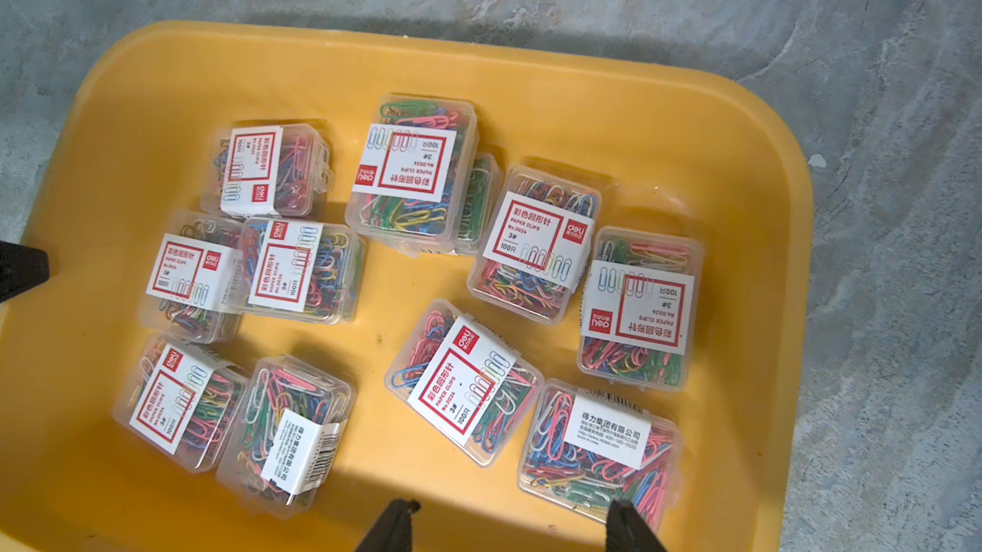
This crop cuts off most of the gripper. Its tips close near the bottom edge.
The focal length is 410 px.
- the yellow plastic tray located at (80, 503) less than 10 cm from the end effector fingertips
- nope
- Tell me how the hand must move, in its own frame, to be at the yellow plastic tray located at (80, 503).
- left 22.7 cm, down 10.4 cm and forward 8.5 cm
